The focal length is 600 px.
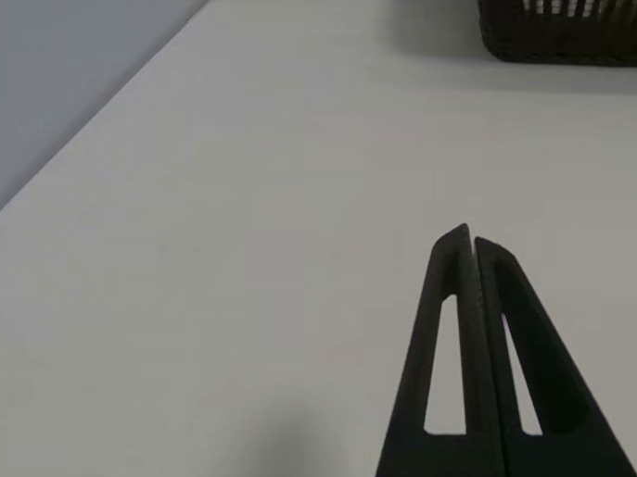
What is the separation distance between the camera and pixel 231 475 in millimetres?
204

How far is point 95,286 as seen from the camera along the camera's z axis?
290 millimetres

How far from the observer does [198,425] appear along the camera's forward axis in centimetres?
22.2

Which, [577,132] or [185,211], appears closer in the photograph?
[185,211]

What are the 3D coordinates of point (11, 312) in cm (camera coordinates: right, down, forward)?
(-13.1, 3.3, 28.2)

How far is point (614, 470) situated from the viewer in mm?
63

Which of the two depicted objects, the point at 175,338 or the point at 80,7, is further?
the point at 80,7

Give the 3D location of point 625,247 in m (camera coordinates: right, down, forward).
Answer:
(0.148, 0.004, 0.270)

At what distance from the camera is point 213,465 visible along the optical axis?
20.8 centimetres

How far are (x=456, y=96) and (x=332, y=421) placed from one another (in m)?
0.27

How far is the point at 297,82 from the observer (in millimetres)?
450

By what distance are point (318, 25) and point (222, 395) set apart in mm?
398

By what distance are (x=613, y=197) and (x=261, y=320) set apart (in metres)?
0.20

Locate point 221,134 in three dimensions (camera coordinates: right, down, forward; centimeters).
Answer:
(-5.9, -6.4, 39.4)

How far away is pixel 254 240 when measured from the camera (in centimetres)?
30.5

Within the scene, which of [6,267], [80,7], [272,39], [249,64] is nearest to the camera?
[6,267]

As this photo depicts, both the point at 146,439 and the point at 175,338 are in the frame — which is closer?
the point at 146,439

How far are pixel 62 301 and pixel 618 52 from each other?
1.309 ft

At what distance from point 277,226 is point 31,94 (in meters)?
0.17

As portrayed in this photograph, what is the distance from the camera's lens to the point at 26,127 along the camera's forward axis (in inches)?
14.66

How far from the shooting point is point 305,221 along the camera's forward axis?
0.31 m

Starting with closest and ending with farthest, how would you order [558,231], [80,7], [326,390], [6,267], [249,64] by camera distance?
[326,390]
[558,231]
[6,267]
[80,7]
[249,64]

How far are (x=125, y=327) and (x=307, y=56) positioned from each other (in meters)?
0.29
